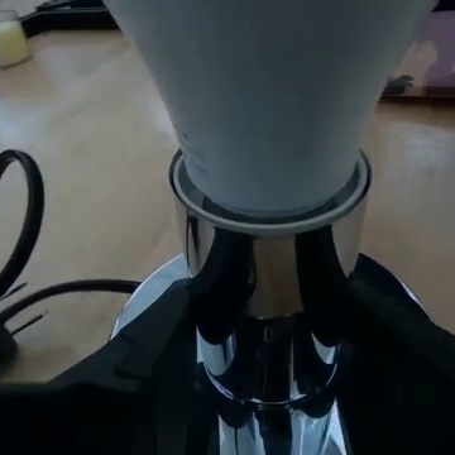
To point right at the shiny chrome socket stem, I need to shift 0.003 m left and 0.022 m up.
